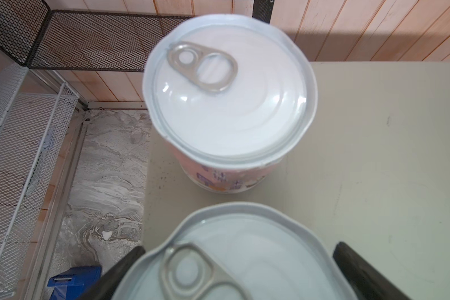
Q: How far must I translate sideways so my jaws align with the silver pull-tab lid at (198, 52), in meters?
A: That's 0.018 meters left.
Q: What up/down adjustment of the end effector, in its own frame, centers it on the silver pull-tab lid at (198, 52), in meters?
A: Shift 0.084 meters up.
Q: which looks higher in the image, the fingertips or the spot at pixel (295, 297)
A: In the image, the fingertips appear higher than the spot at pixel (295, 297).
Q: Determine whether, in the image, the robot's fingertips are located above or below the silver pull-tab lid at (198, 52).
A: In the image, the robot's fingertips are below the silver pull-tab lid at (198, 52).
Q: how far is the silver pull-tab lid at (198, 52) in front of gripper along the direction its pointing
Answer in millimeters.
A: 37 millimeters or so.
